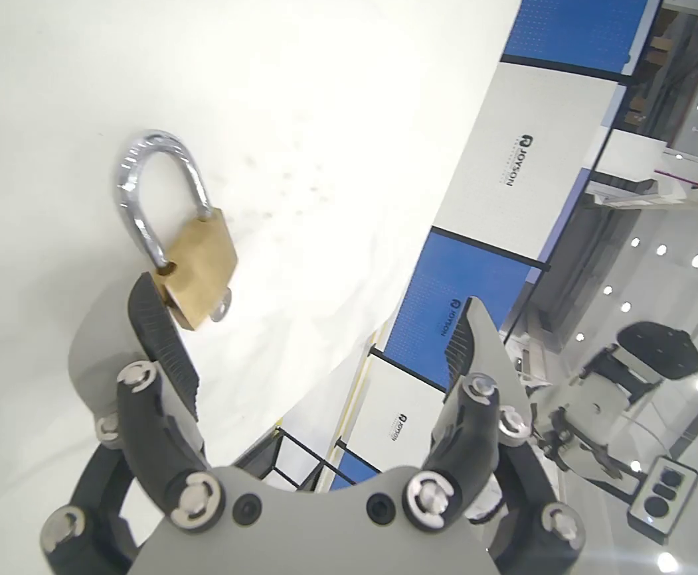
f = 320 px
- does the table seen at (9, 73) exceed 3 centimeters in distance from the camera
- Yep.
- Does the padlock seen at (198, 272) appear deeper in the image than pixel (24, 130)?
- Yep.
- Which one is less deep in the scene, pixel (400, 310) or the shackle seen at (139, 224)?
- The shackle seen at (139, 224).
